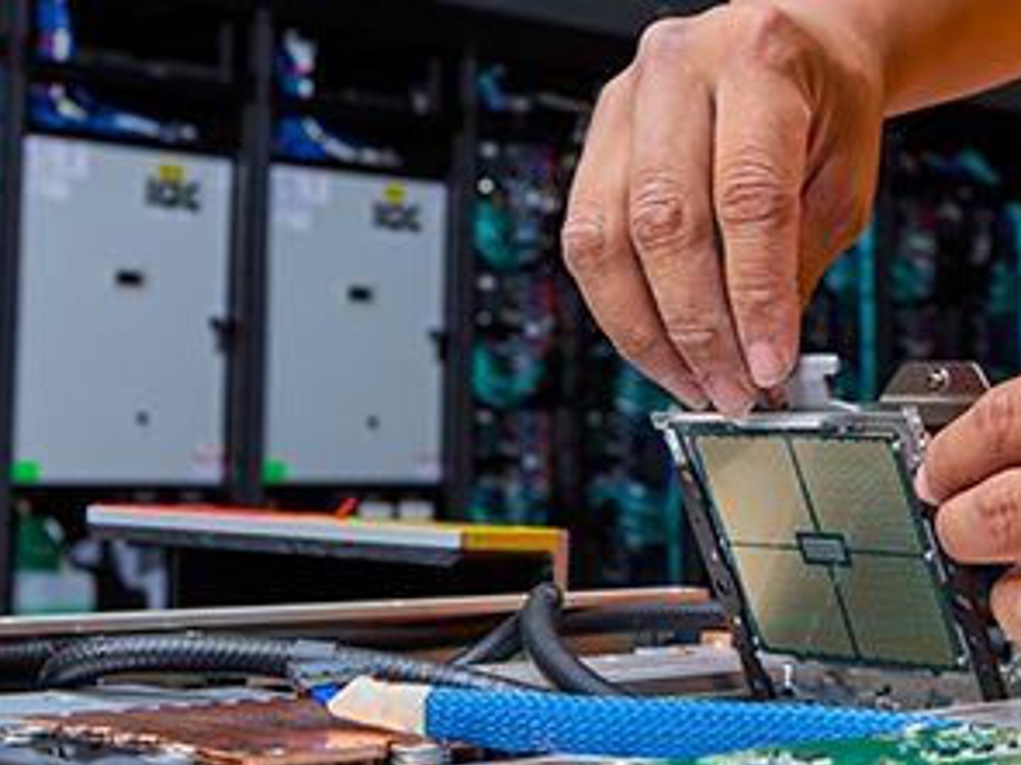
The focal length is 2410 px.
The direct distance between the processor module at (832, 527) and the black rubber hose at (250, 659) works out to 18 centimetres.
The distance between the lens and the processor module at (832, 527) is 70 centimetres.
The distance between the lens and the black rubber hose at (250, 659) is 71 centimetres.
